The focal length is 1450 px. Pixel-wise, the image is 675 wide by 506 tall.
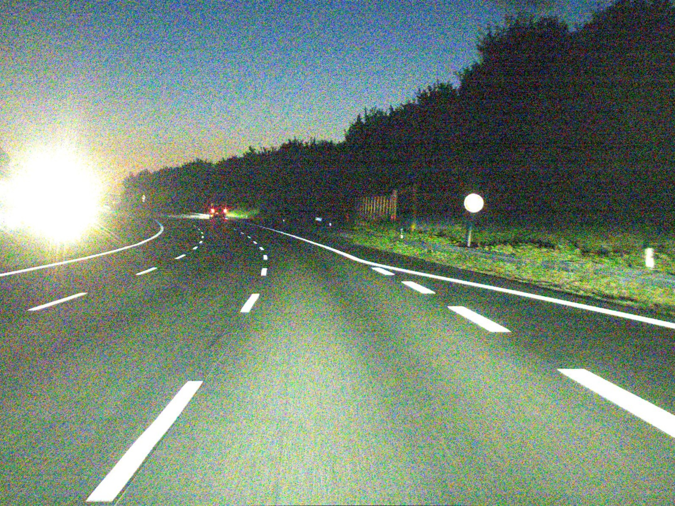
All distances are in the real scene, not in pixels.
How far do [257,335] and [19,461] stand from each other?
1005cm

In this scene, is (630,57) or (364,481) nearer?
(364,481)

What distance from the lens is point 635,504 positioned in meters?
7.86

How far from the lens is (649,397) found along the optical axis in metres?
12.8

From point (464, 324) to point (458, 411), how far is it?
995 cm

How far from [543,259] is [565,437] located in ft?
114

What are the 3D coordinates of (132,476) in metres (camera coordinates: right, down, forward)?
(-1.23, 1.34, 8.72)

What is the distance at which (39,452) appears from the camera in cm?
961

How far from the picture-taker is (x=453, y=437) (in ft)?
33.8

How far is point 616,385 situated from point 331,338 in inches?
234

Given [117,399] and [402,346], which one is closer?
[117,399]

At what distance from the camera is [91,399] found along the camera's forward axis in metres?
12.6

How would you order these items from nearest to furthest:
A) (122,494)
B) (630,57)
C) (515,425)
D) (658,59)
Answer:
(122,494), (515,425), (658,59), (630,57)

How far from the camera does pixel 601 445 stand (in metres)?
10.0

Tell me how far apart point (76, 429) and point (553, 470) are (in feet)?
12.4

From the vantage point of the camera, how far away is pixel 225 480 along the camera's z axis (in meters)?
8.71

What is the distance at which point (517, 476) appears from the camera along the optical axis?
28.8 feet

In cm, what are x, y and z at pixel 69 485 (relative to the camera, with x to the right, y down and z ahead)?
(-156, 135, 845)

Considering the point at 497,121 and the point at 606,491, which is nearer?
the point at 606,491

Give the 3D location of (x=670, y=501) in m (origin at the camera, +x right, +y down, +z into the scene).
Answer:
(1.83, 1.36, 7.91)

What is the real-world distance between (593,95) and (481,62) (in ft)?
54.2

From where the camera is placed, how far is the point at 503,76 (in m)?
69.3

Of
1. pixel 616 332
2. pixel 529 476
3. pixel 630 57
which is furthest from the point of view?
pixel 630 57
